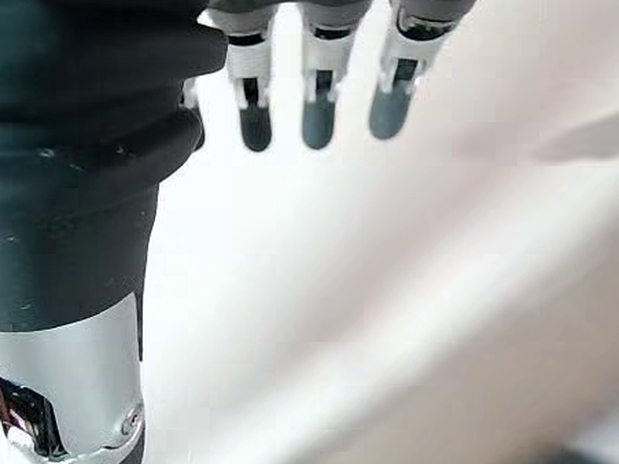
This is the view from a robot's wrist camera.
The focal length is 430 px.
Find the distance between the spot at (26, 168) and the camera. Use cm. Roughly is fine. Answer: Its depth is about 5 cm.
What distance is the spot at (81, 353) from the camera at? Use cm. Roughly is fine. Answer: The spot at (81, 353) sits about 6 cm away.
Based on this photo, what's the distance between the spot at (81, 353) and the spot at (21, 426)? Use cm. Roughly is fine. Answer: That's roughly 2 cm.
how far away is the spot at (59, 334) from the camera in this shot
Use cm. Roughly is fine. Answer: It's 6 cm away.
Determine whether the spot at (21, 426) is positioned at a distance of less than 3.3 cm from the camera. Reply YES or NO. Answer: NO.
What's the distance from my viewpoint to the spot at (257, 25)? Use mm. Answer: Looks like 133 mm.
